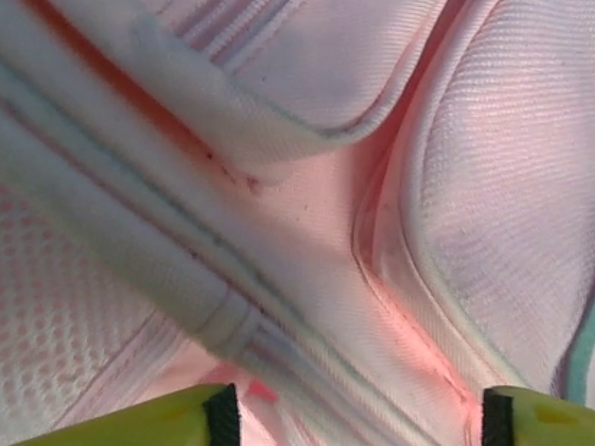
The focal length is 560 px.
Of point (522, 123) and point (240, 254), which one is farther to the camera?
point (522, 123)

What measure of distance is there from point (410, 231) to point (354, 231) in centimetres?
1.5

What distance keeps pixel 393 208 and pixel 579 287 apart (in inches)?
3.11

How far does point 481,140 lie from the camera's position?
0.142 m

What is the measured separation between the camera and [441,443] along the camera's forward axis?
0.136 meters

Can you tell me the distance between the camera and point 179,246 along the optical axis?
106mm

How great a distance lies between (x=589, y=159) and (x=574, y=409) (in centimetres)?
12.1

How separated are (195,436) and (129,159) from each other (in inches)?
1.93

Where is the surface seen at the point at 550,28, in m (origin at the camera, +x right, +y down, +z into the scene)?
(0.077, -0.060, 0.163)

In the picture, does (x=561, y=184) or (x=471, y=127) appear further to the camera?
(x=561, y=184)

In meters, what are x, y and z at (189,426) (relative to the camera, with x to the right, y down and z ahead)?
(-0.014, 0.027, 0.077)

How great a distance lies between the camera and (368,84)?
0.127 m

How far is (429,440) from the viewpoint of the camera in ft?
0.438

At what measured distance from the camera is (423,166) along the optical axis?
0.420 ft

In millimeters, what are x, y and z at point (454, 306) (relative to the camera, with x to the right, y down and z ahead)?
(38, 20, 133)

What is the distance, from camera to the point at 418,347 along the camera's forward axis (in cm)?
13.9

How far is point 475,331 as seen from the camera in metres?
0.138

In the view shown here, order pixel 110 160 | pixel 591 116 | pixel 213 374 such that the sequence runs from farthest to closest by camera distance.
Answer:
pixel 591 116, pixel 213 374, pixel 110 160

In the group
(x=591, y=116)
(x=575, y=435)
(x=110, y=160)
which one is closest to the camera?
(x=575, y=435)

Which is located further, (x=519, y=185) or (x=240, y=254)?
(x=519, y=185)

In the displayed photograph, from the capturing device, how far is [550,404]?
0.079m

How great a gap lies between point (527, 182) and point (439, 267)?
0.154 feet

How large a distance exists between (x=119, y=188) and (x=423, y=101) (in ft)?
0.237
